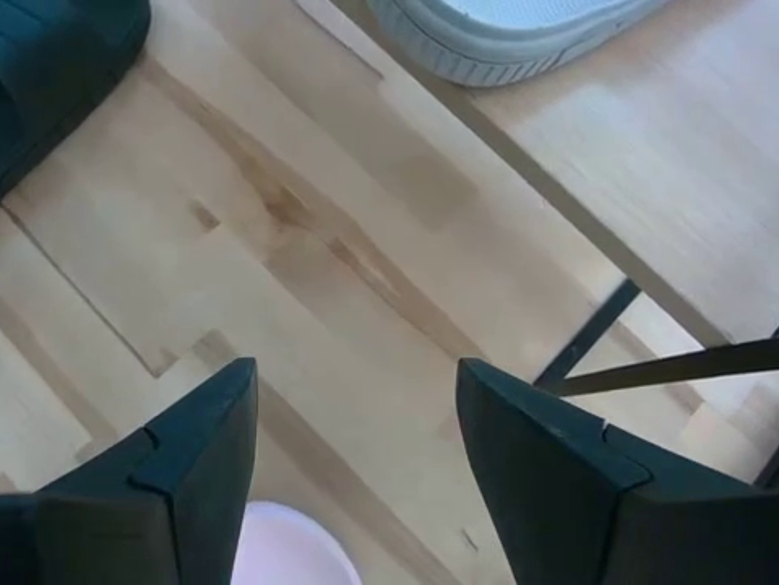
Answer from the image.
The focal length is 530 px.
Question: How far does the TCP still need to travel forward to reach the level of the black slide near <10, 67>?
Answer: The black slide near <10, 67> is 7.6 in ahead.

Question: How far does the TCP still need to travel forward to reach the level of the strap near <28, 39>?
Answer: The strap near <28, 39> is 8.2 in ahead.

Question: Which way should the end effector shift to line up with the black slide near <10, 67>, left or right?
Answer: Left!

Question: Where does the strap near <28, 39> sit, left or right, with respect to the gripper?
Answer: Left for the strap near <28, 39>.

